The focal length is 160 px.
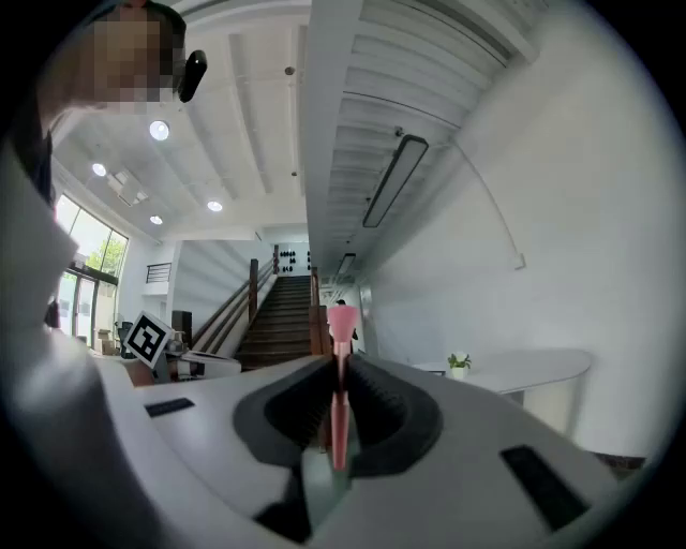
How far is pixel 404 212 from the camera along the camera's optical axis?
2214 millimetres

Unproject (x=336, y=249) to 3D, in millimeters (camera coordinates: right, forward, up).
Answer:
(-197, 3454, 595)

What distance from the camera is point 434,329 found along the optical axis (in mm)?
1706

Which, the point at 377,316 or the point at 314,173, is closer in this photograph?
the point at 314,173

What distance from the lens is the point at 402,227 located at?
7.589 feet

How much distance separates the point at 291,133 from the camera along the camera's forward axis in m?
3.534

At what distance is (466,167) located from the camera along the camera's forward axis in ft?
3.560

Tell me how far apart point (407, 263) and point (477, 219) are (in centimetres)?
119.9

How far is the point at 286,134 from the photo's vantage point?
354.6cm

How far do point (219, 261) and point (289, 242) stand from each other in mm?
4504

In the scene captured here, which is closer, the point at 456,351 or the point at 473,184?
the point at 473,184

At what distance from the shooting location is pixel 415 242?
6.665 feet

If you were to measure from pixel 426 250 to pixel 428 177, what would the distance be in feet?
2.902

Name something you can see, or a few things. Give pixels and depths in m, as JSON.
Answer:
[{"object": "slim pink stick", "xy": [340, 423], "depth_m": 0.091}]

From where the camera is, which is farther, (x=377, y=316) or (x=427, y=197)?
(x=377, y=316)

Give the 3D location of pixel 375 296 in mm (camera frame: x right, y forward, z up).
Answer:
(684, 3554, -442)

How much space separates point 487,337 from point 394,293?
66.58 inches

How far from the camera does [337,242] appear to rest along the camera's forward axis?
3.167m
